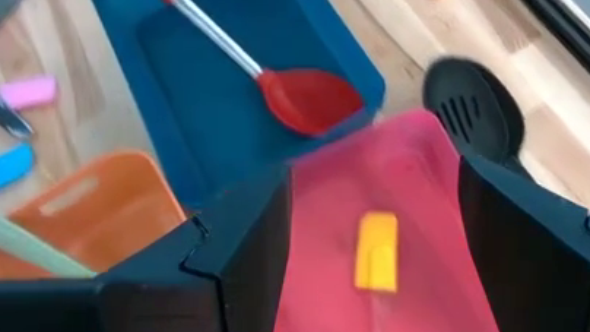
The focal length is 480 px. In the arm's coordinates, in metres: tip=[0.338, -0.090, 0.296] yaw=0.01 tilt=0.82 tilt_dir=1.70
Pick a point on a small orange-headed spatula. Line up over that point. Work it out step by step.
Small orange-headed spatula: pixel (377, 249)
Going straight down, the gripper lands at: (401, 284)
Offset right in the image ~ -0.018 m
Offset up in the image ~ 0.026 m
Image right, in the arm's axes = (cos(yaw), sin(yaw)) = (cos(0.01), sin(0.01)) = (1.000, 0.010)
Image up, in the arm's axes = (-sin(yaw), cos(yaw)) = (-0.010, 1.000)
Move = offset right * image right + offset up * image up = -0.018 * (1.000, 0.010) + 0.026 * (-0.010, 1.000) = (-0.018, 0.026) m
Target = tip + move = (0.338, -0.090) + (-0.018, 0.026) = (0.320, -0.064) m
Length of the move = sqrt((-0.018)**2 + 0.026**2) = 0.032 m
Lined up before the move (within 0.02 m)? 0.032 >= 0.02, so no
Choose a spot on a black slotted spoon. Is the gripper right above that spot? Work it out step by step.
Black slotted spoon: pixel (470, 110)
Going straight down, the gripper lands at: (401, 284)
Offset right in the image ~ 0.068 m
Offset up in the image ~ 0.141 m
Image right, in the arm's axes = (cos(yaw), sin(yaw)) = (cos(0.01), sin(0.01)) = (1.000, 0.010)
Image up, in the arm's axes = (-sin(yaw), cos(yaw)) = (-0.010, 1.000)
Move = offset right * image right + offset up * image up = 0.068 * (1.000, 0.010) + 0.141 * (-0.010, 1.000) = (0.067, 0.142) m
Target = tip + move = (0.338, -0.090) + (0.067, 0.142) = (0.405, 0.052) m
Length of the move = sqrt(0.067**2 + 0.142**2) = 0.157 m
Lined up (within 0.02 m)? 0.157 >= 0.02, so no
